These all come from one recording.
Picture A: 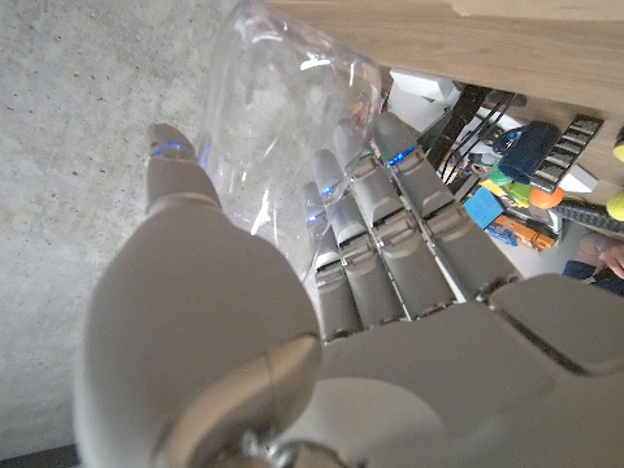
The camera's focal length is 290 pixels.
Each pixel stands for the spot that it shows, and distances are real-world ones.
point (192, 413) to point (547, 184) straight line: 690 millimeters.
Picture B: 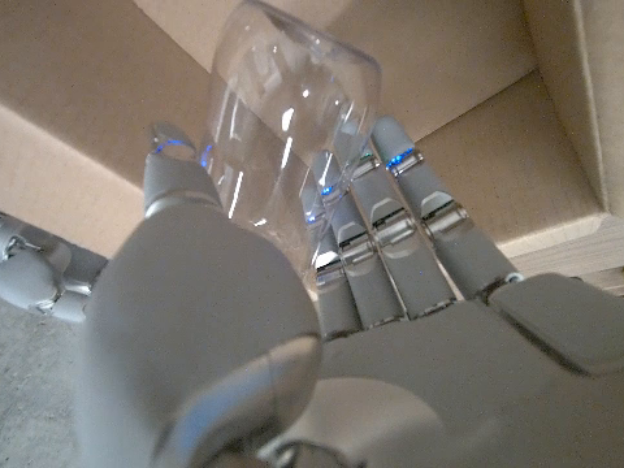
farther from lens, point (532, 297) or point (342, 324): Point (342, 324).
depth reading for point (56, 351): 644 millimeters.
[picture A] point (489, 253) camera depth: 89 millimeters.
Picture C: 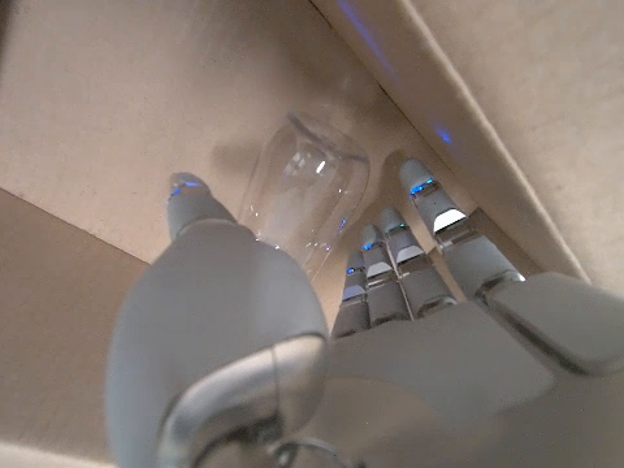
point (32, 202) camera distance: 200 millimeters.
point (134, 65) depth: 166 millimeters.
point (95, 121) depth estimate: 178 millimeters.
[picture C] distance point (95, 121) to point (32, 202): 77 millimeters.
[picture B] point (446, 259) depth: 99 millimeters.
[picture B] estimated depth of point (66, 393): 633 millimeters.
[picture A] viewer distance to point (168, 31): 722 millimeters.
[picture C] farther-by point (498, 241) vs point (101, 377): 51 millimeters.
